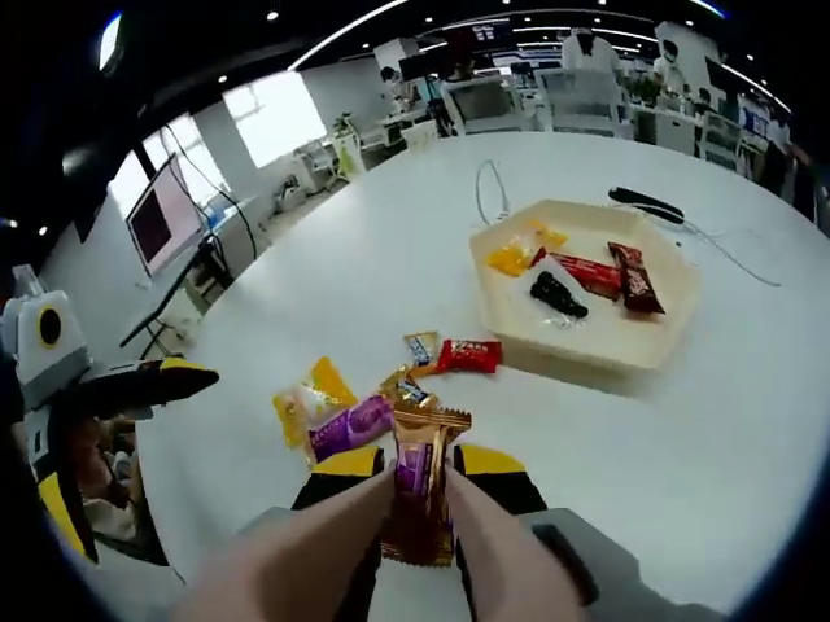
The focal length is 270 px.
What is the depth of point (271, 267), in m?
0.45
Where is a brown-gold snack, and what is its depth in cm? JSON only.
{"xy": [416, 538], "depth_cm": 9.0}
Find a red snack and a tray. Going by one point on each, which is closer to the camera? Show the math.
Red snack: at (459, 355), depth ≈ 19.0 cm
Tray: at (615, 340), depth ≈ 16.2 cm
Compare the depths: 16.2 < 19.0
Closer to the camera: tray
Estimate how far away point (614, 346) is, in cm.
15.9
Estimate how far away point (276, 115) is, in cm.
339.8
